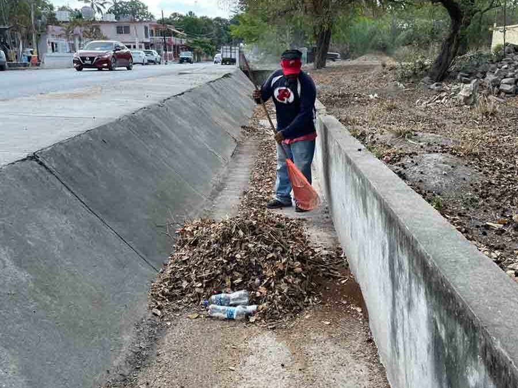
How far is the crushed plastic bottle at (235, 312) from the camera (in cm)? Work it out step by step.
Edges: (207, 311), (255, 312)
True size ≈ 39.0 cm
Size in the image = √((255 - 207)² + (312 - 311)²) = 48 px
Focal length ≈ 570 px
Distance = focal length × true size / size in the image = 570 × 39.0 / 48 = 463.1 cm
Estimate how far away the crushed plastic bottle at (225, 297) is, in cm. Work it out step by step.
Edges: (201, 302), (249, 299)
True size ≈ 40.2 cm
Size in the image = √((249 - 201)² + (302 - 299)²) = 48 px
Distance = focal length × true size / size in the image = 570 × 40.2 / 48 = 477.4 cm
